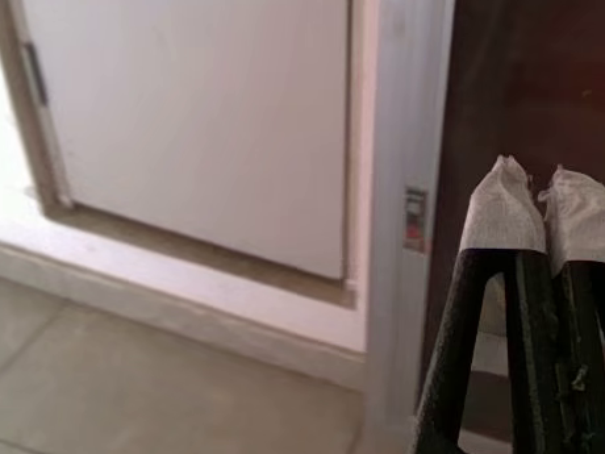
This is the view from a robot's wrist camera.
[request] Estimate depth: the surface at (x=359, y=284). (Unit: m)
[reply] approx. 1.341 m
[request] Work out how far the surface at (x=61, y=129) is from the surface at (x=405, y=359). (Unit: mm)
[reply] approx. 694 mm
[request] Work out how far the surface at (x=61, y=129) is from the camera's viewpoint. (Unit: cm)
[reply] approx. 143.5 cm
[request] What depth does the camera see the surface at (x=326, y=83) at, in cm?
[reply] approx. 114.8 cm
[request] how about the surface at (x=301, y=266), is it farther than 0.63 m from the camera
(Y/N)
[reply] Y
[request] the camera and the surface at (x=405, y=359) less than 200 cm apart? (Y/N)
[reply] Y
